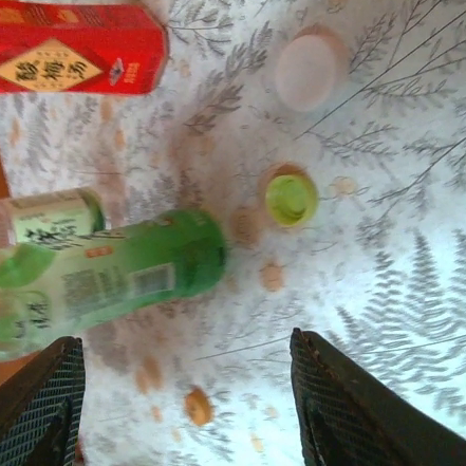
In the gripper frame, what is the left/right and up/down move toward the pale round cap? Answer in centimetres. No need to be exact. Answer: 7 cm right and 4 cm up in the end effector's frame.
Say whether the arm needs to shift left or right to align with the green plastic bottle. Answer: Confirmed: left.
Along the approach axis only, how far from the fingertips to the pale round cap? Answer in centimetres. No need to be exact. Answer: That'd be 15 cm.
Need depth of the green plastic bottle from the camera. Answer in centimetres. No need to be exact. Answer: 26 cm.
